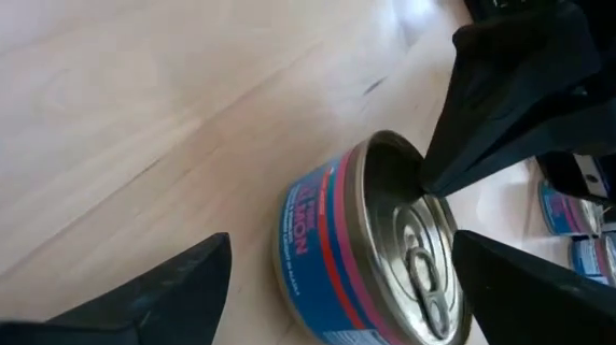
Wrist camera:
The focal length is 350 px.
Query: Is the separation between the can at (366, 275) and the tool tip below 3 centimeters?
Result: Yes
